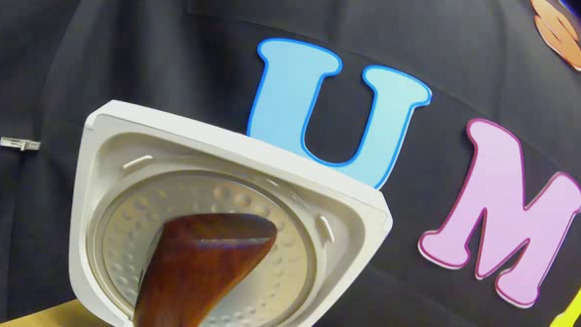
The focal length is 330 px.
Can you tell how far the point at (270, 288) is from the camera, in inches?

Close to 9.6 inches.

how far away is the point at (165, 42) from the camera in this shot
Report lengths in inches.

The camera is 25.9 inches from the point at (165, 42).

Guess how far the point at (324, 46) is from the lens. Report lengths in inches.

That's 24.7 inches.

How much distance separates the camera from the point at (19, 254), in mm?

650 millimetres, roughly.

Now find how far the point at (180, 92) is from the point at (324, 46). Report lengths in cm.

approx 33.6 centimetres

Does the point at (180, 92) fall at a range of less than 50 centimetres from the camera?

Nope.

